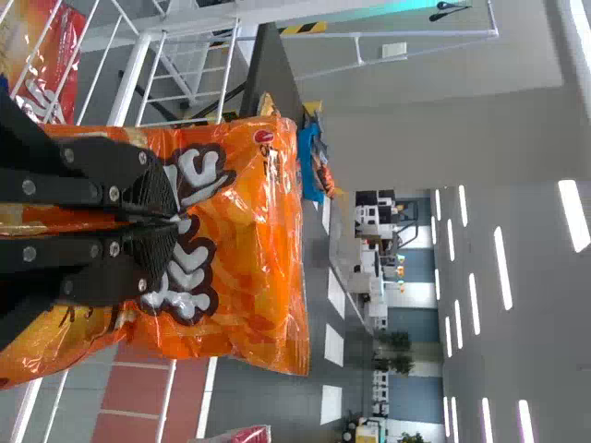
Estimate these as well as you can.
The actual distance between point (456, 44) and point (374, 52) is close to 1.2 feet.
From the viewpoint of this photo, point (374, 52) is 5.9 feet away.
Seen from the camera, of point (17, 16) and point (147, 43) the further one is point (147, 43).
